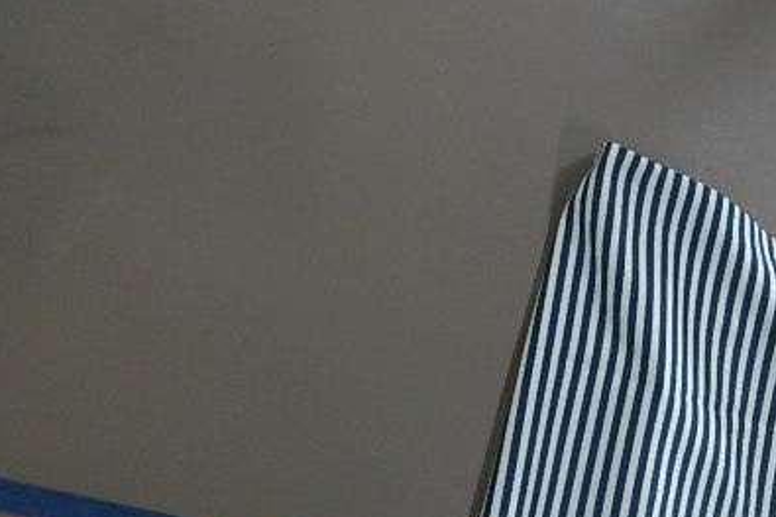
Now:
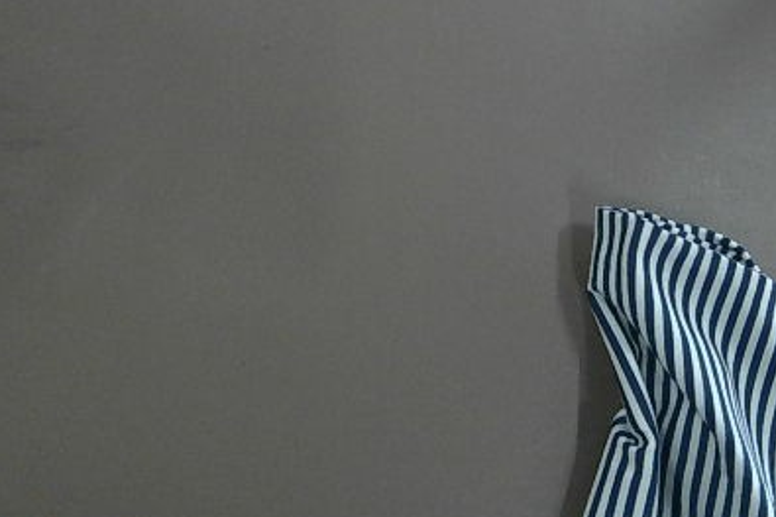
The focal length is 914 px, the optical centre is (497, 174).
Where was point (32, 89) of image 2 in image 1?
[50, 79]
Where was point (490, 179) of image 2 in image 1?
[481, 171]
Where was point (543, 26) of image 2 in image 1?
[534, 27]
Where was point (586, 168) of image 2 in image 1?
[573, 162]
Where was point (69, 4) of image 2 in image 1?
[86, 0]
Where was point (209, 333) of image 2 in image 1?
[214, 311]
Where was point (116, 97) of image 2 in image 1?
[130, 88]
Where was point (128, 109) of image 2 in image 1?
[141, 99]
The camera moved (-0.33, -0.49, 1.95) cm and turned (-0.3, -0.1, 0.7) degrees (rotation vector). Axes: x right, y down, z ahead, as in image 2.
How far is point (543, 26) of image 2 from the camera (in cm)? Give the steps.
Match in image 1: (534, 27)
Lens distortion: small
Without the rotation = (534, 27) rotated by (0.3, 0.1, -0.7) degrees = (534, 22)
Shift in x = 534 - 543 = -9 px, too small to triangulate
Estimated depth ≈ 37.2 cm
